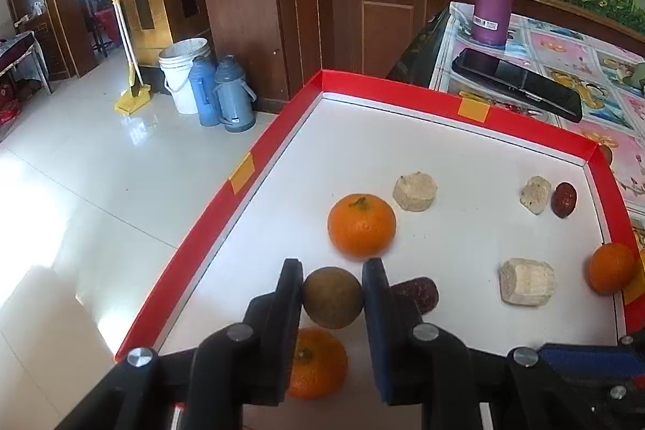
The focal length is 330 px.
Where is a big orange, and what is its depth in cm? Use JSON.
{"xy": [362, 225], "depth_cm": 16.0}
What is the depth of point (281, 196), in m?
0.209
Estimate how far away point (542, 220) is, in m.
0.198
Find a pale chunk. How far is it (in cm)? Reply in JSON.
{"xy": [415, 191], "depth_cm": 19.6}
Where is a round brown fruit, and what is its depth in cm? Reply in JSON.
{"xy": [333, 298], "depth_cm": 10.8}
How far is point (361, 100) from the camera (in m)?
0.283
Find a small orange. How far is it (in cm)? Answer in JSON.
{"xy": [317, 362], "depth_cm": 11.4}
